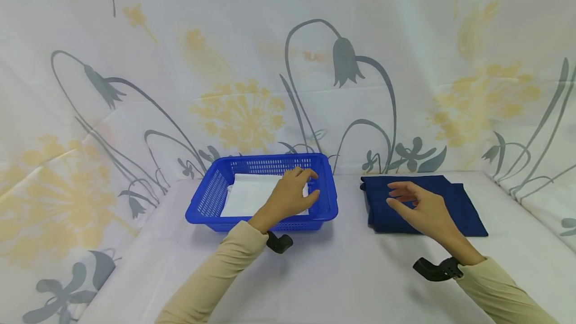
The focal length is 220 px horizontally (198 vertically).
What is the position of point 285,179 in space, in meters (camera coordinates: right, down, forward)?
(-0.006, 0.040, 0.443)

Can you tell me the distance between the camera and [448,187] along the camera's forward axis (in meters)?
0.60

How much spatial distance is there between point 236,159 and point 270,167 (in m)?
0.11

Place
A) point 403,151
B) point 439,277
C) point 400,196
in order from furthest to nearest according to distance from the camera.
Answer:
point 403,151 → point 400,196 → point 439,277

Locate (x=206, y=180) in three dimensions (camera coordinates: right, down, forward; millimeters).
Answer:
(-229, 58, 608)

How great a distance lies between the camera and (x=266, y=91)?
550 millimetres

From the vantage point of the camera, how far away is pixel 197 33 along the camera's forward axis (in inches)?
18.47

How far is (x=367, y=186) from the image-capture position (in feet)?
2.04

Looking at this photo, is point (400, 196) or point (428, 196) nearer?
point (428, 196)

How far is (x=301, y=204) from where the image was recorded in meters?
0.40

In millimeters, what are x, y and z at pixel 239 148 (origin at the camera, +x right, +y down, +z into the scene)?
(-154, -46, 684)

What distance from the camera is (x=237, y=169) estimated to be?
2.334 ft

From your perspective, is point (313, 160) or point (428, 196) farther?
point (313, 160)

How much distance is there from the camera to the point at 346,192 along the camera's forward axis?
2.154ft

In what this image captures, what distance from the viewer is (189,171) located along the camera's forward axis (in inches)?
29.69

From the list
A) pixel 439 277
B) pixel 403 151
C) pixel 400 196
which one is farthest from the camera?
pixel 403 151

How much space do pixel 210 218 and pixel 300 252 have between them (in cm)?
23.8

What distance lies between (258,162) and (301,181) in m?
0.31

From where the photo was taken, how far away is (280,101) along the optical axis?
0.57 metres

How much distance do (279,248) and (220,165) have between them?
1.275 ft

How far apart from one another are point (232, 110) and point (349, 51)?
12.99 inches

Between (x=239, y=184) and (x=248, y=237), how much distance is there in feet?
1.13

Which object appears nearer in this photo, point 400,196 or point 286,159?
point 400,196
